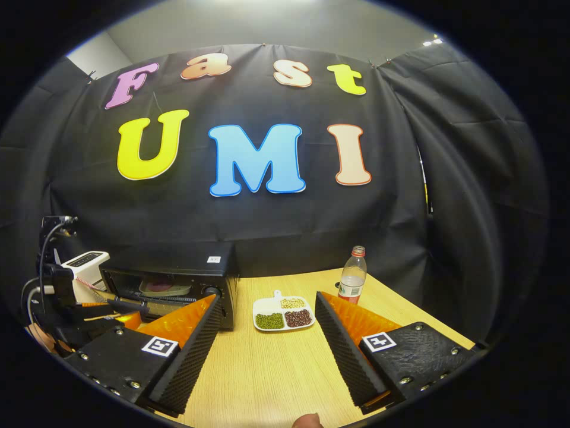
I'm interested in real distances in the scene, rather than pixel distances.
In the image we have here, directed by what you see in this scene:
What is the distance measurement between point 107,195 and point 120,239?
0.205 metres

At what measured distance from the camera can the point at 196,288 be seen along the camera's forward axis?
1.062 ft

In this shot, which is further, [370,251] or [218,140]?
[370,251]

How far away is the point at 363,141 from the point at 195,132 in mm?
653

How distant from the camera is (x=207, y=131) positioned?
55.7 cm

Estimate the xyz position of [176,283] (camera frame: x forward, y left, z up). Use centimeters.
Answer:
(31.4, 21.8, -16.2)

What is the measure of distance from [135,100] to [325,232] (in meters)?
1.025

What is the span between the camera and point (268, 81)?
1.950 ft

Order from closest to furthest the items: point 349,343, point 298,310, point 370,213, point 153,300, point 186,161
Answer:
point 349,343, point 153,300, point 298,310, point 186,161, point 370,213

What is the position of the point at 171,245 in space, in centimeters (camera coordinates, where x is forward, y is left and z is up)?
(50.9, 35.2, -11.0)

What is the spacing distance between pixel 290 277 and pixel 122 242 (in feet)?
2.227

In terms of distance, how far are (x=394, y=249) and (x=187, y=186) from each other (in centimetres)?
87.4

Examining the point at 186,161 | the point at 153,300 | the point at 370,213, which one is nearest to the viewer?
the point at 153,300

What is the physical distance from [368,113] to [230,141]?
0.636 meters

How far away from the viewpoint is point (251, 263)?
2.087 feet

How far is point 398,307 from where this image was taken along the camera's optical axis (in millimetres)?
411

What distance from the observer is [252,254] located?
2.073ft

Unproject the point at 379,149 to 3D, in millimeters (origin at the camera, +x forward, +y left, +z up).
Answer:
(704, -413, 314)

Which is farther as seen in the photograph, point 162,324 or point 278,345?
point 278,345

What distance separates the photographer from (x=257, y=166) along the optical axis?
1.965ft

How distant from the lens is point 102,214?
0.489 m

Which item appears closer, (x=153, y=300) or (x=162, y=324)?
(x=162, y=324)

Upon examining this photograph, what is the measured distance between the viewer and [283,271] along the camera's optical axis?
66.5cm
